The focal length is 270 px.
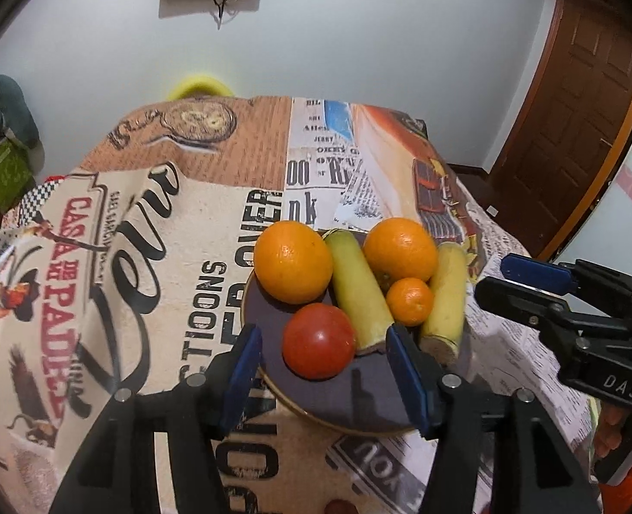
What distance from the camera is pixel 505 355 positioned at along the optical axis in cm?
20.6

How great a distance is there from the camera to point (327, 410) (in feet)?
0.48

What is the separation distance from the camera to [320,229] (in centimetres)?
28.3

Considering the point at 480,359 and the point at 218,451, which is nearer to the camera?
the point at 218,451

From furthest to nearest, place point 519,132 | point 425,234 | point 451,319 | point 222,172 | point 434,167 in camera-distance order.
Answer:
point 519,132 → point 434,167 → point 222,172 → point 425,234 → point 451,319

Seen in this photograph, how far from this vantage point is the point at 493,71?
1134 millimetres

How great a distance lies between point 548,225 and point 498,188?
0.54 meters

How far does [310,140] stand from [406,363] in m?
0.38

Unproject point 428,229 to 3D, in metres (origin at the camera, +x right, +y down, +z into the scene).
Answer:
(0.136, -0.034, 0.303)

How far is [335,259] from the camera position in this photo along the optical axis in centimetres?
21.6

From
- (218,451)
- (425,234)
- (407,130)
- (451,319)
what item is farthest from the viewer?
(407,130)

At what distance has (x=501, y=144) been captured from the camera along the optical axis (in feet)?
5.20

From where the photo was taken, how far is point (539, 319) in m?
0.09

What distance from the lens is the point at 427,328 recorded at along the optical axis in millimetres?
185

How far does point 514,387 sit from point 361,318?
18.3cm

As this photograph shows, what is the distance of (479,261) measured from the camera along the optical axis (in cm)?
28.5

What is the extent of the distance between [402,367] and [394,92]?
1485 millimetres

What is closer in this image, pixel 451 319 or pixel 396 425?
pixel 396 425

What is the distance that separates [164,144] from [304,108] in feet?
0.90

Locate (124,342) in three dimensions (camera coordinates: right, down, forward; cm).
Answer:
(-14.8, 6.5, 15.8)

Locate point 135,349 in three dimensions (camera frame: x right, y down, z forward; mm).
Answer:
(-138, 69, 158)

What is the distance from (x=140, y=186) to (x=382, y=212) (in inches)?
11.33

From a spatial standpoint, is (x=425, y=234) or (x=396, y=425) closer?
(x=396, y=425)
